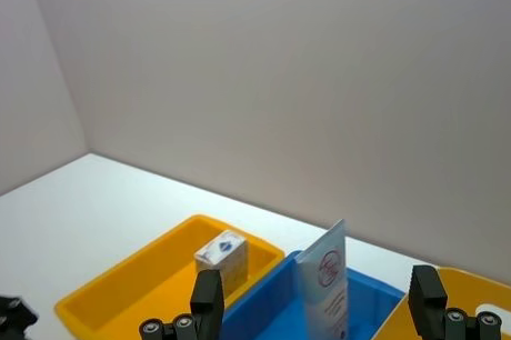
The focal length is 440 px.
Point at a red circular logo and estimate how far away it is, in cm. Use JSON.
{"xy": [328, 269], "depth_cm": 43.9}
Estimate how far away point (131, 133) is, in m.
0.90
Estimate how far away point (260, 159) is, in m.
0.75
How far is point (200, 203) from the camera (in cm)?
83.9
